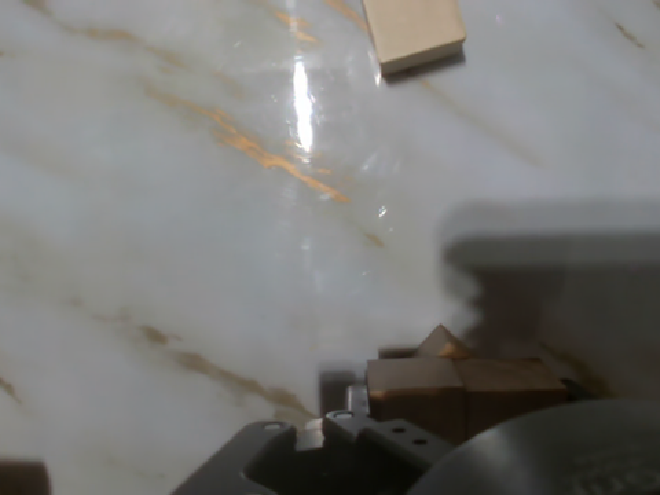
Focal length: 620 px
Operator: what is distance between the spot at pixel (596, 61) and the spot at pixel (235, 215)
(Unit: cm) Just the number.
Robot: 14.8
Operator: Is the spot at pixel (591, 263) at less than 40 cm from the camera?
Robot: yes
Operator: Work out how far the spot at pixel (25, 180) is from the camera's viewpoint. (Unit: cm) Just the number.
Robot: 25.0
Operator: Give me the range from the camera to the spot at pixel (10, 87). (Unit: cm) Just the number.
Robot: 24.6
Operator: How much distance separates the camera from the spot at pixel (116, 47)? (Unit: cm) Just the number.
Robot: 24.2
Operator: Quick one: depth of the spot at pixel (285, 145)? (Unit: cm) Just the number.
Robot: 24.1
